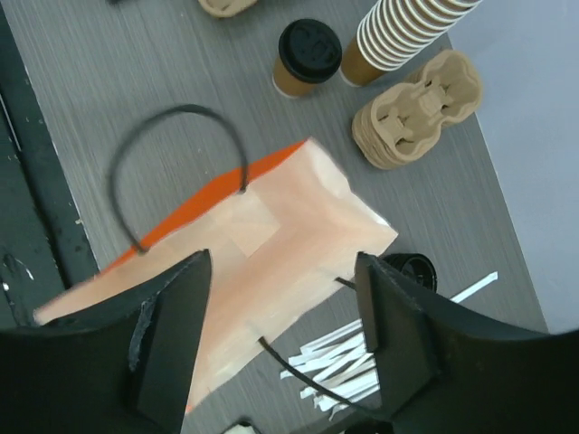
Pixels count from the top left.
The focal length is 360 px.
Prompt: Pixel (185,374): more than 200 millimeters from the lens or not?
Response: No

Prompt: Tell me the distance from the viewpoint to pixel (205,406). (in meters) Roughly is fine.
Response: About 0.48 meters

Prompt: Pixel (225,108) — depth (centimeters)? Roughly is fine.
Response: About 53 centimeters

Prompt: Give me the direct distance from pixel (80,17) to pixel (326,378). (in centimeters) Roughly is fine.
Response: About 62 centimeters

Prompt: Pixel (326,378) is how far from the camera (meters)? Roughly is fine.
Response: About 0.53 meters

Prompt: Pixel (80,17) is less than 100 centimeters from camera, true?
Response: Yes

